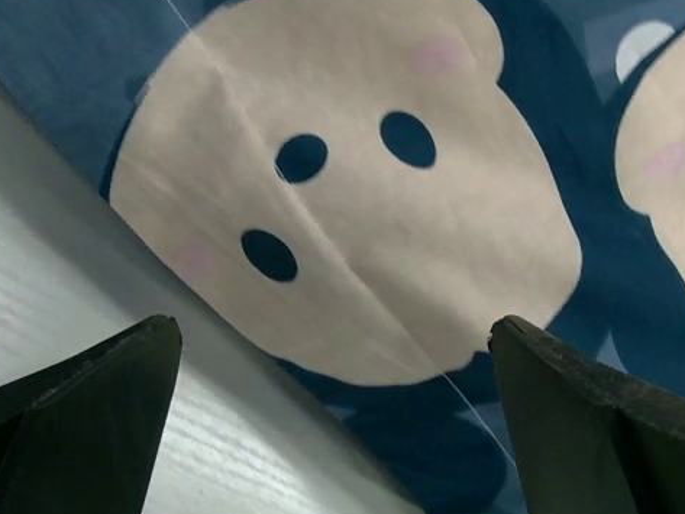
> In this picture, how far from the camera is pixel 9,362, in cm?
Pixel 9,362 sits about 18.7 cm away.
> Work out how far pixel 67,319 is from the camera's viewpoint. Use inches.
It's roughly 7.9 in from the lens.
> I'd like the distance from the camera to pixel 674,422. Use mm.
Its depth is about 77 mm.
